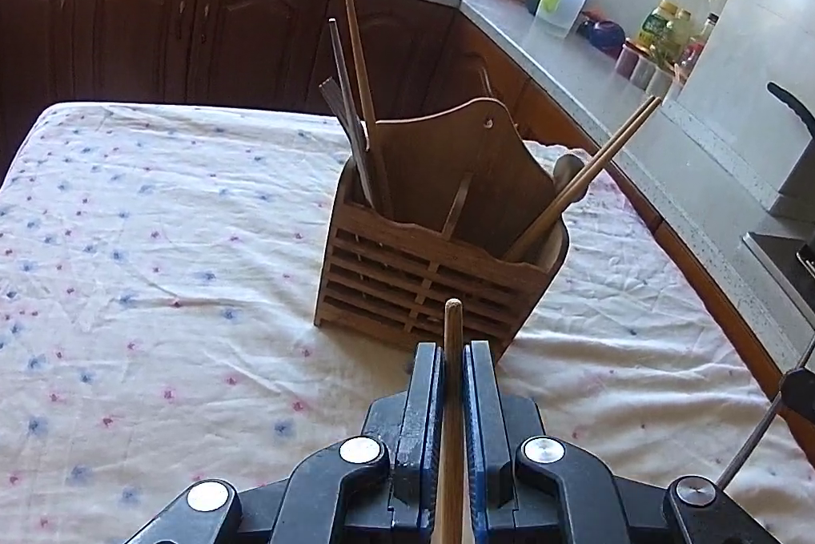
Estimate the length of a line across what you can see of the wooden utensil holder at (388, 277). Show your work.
True size ≈ 14.4 cm
Edges: (327, 239), (537, 302)
Apparent size = √((537 - 327)² + (302 - 239)²) = 219 px
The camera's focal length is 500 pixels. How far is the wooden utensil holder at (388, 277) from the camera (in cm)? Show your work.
Distance = focal length · true size / apparent size = 500 · 14.4 / 219 = 32.9 cm
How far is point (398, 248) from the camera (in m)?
0.31
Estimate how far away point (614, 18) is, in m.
1.48
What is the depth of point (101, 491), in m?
0.20
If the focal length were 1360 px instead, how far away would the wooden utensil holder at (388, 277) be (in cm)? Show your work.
Distance = focal length · true size / apparent size = 1360 · 14.4 / 219 = 89.4 cm
